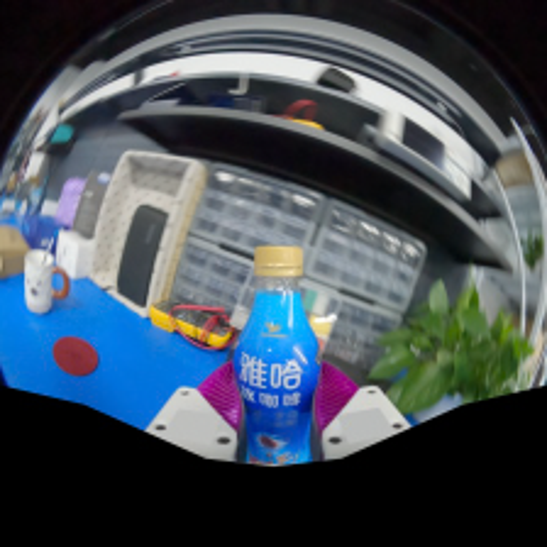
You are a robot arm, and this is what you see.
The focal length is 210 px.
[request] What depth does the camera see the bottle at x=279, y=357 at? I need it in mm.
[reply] 99 millimetres
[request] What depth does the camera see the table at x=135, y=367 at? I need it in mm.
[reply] 244 millimetres
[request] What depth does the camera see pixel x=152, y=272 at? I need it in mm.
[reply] 394 millimetres
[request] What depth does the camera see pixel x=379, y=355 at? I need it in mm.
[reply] 469 millimetres
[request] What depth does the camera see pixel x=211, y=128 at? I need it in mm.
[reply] 378 millimetres
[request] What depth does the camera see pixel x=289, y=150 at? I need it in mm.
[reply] 400 millimetres
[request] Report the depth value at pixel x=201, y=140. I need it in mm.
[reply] 487 millimetres
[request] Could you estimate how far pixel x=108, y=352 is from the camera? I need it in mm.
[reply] 235 millimetres
